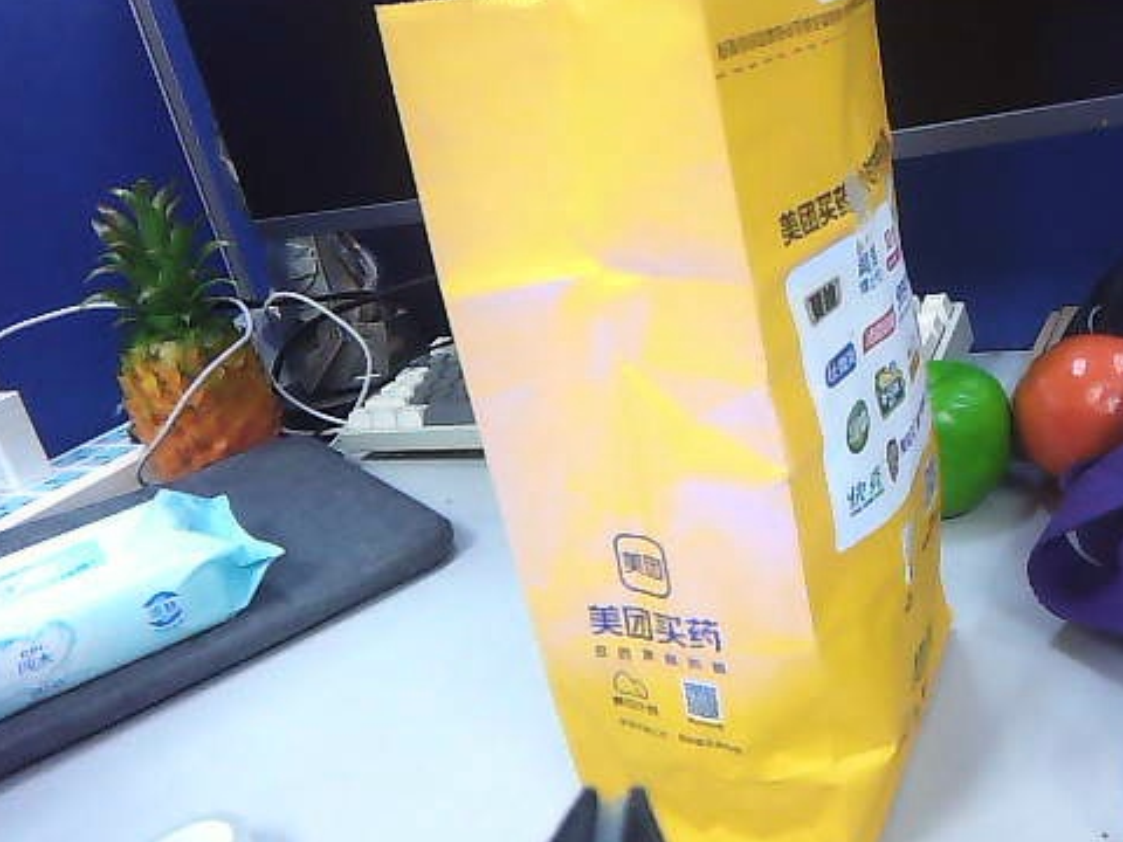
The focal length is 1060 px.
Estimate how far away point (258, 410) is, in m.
0.802
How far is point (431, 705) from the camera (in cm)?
47.9
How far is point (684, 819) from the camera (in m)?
0.347
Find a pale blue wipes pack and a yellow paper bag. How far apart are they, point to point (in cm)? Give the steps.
Pale blue wipes pack: pixel (54, 613), depth ≈ 49.9 cm
Yellow paper bag: pixel (646, 141), depth ≈ 25.7 cm
Difference in the image plane ≈ 33.3 cm
Depth difference = 49.9 - 25.7 = 24.2 cm
Total distance = √(difference in the image plane² + depth difference²) = √(33.3² + 24.2²) = 41.2 cm
